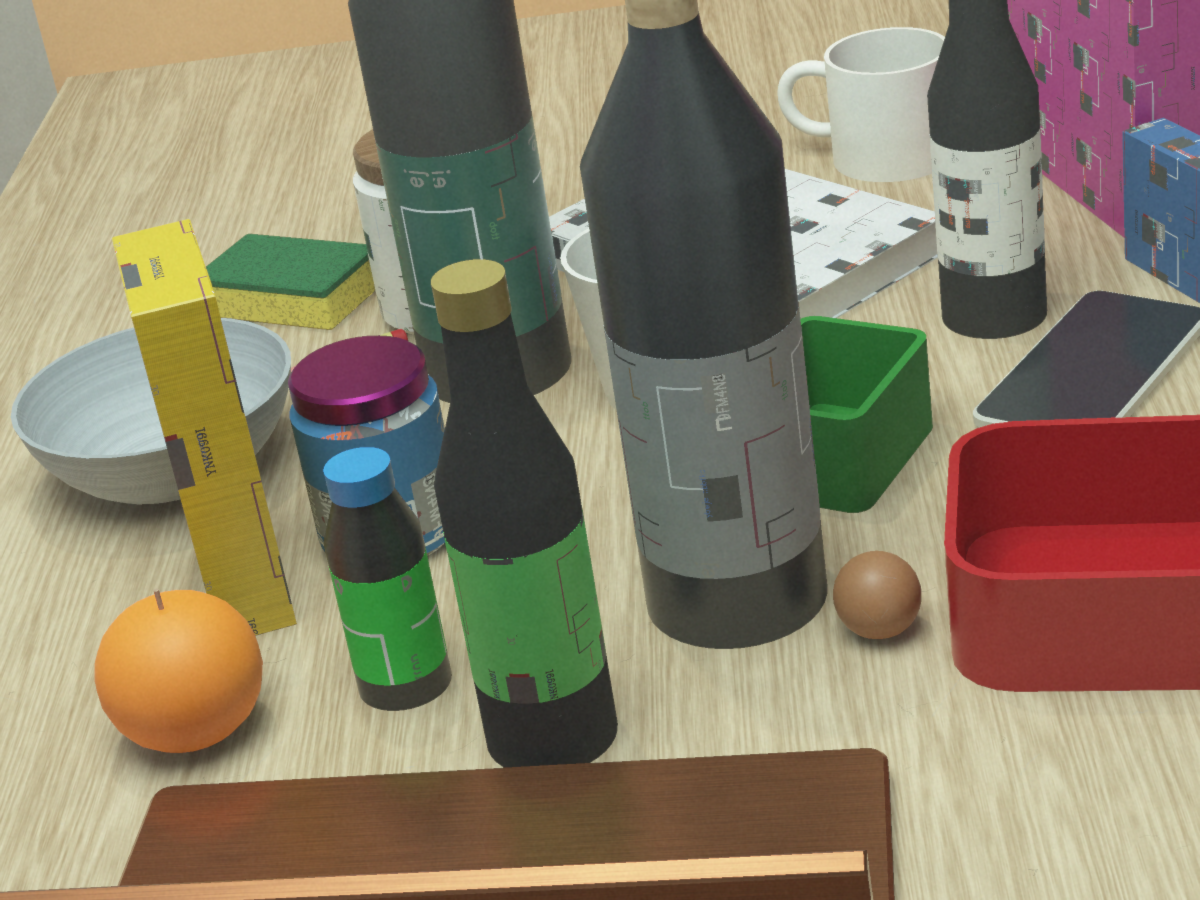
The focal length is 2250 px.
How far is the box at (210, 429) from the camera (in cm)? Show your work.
True size ≈ 3.8 cm
Endpoints: (165, 441), (245, 420)
Size in the image = √((245 - 165)² + (441 - 420)²) = 83 px
Distance from the camera = focal length × true size / size in the image = 2250 × 3.8 / 83 = 103.0 cm
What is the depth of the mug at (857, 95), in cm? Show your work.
True size ≈ 10.2 cm
Endpoints: (850, 177), (864, 32)
Size in the image = √((864 - 850)² + (177 - 32)²) = 146 px
Distance from the camera = focal length × true size / size in the image = 2250 × 10.2 / 146 = 157.2 cm
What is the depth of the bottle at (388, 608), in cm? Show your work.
True size ≈ 12.7 cm
Endpoints: (353, 449), (410, 708)
Size in the image = √((410 - 353)² + (708 - 449)²) = 265 px
Distance from the camera = focal length × true size / size in the image = 2250 × 12.7 / 265 = 107.8 cm
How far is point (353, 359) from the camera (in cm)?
113.6
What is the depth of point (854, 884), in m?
0.62
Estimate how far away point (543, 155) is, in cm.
158.8
